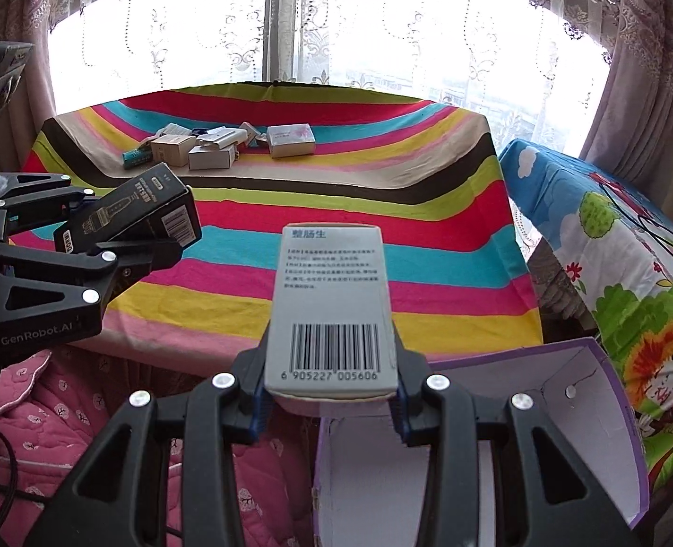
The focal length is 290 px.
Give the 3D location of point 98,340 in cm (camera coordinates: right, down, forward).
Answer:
(-22.2, 6.9, 20.0)

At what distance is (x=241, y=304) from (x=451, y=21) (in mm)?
723

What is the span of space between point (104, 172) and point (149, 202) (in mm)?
525

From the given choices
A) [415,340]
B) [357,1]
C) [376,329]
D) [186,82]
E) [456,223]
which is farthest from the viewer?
[186,82]

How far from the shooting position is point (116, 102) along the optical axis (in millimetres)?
483

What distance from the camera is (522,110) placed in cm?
54.7

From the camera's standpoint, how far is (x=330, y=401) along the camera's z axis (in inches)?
2.95

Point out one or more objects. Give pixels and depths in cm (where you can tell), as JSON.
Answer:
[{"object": "open purple box", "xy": [588, 429]}, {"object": "cartoon cloth", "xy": [612, 240]}, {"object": "striped table", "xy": [328, 202], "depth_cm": 39.7}, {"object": "white medicine box", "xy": [331, 306], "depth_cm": 8.7}]

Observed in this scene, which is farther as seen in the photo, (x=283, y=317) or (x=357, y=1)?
(x=357, y=1)

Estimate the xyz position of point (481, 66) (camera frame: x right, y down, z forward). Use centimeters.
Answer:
(36.1, -49.4, 51.0)

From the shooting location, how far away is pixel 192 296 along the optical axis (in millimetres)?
249

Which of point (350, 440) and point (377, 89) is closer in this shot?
point (350, 440)

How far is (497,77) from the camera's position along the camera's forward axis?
51.8cm

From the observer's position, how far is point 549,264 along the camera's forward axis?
811mm

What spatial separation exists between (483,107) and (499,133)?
0.263ft

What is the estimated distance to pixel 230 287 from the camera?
26.2cm

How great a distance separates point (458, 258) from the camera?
1.067 ft

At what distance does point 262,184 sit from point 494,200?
336 millimetres
